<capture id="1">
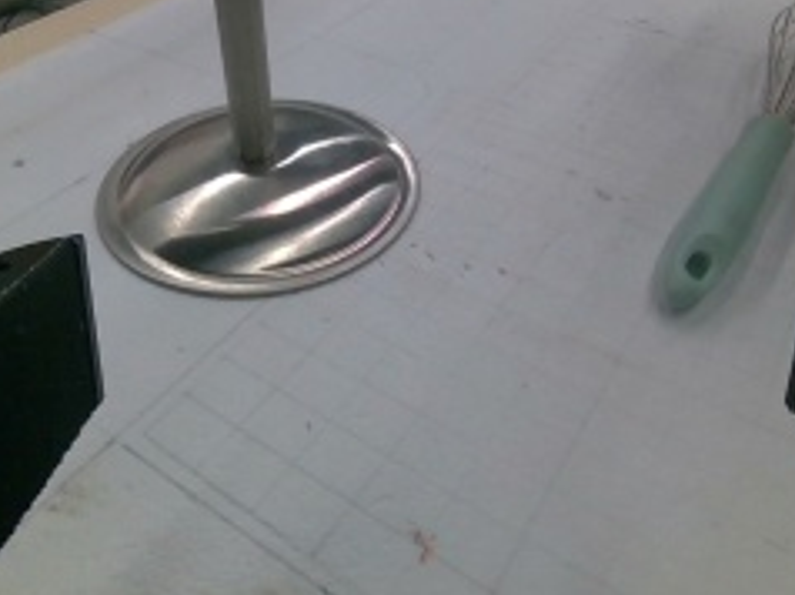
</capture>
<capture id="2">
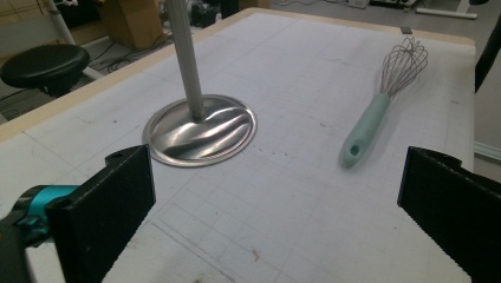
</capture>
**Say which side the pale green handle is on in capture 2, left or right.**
Right.

